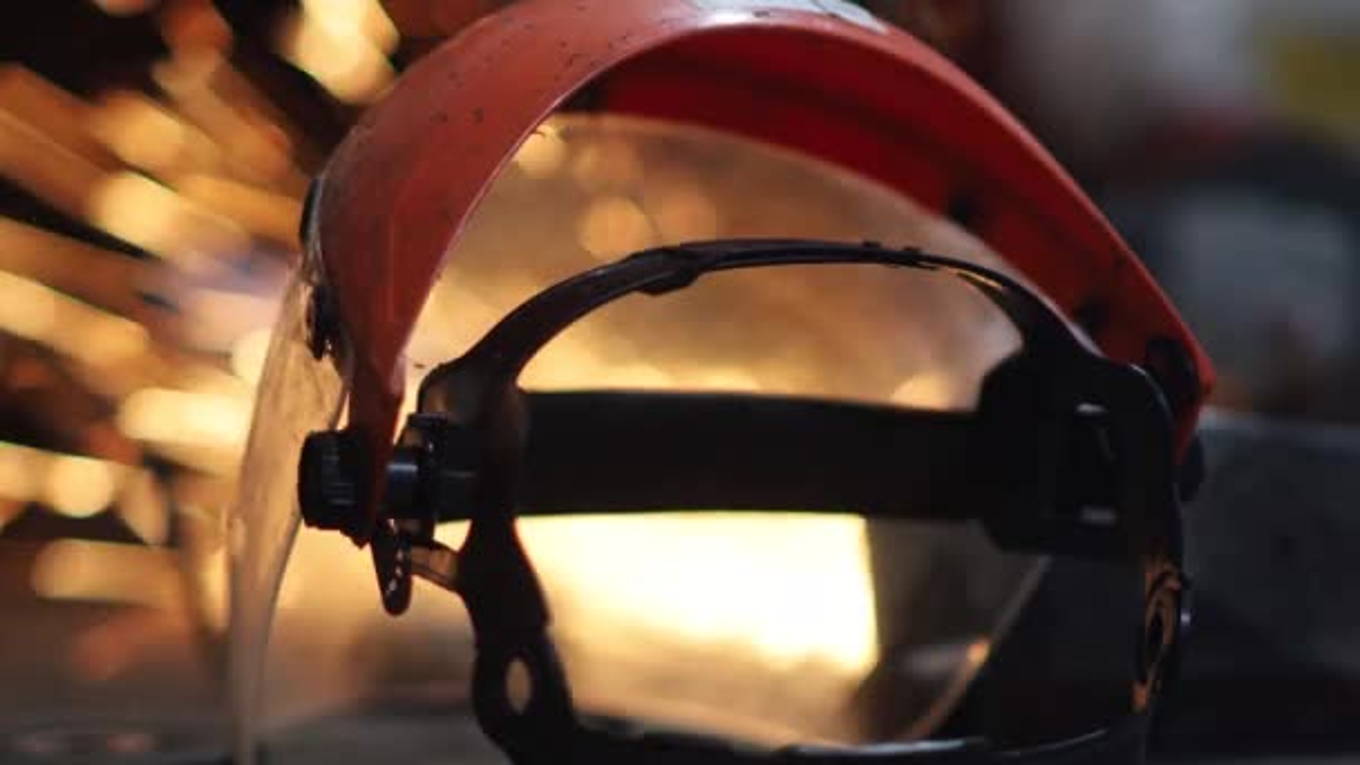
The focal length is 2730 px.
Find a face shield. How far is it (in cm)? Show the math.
Pixel: (687, 345)
Edges: (271, 345), (1036, 560)
Size in pixels = sqrt((1036 - 271)**2 + (560 - 345)**2) = 795 px
True size ~ 26.8 cm
Depth = focal length * true size / size in pixels = 2730 * 26.8 / 795 = 92.0 cm
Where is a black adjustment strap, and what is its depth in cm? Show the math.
Pixel: (741, 455)
Edges: (526, 450), (965, 464)
Size in pixels = sqrt((965 - 526)**2 + (464 - 450)**2) = 439 px
True size ~ 13.4 cm
Depth = focal length * true size / size in pixels = 2730 * 13.4 / 439 = 83.3 cm
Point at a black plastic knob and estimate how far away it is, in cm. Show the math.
Pixel: (332, 479)
Edges: (332, 529), (334, 430)
Size in pixels = sqrt((334 - 332)**2 + (529 - 430)**2) = 99 px
True size ~ 2.4 cm
Depth = focal length * true size / size in pixels = 2730 * 2.4 / 99 = 66.2 cm
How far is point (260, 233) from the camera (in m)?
1.16
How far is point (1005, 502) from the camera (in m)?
0.84
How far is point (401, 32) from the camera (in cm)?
115.5
